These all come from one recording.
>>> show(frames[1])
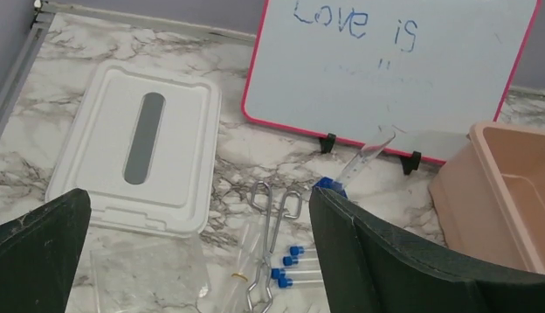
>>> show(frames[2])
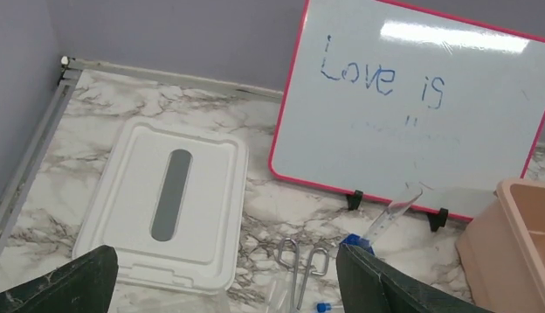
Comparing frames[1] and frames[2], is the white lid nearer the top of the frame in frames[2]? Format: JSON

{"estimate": "no"}

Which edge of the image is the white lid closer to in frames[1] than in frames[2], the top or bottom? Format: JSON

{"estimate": "top"}

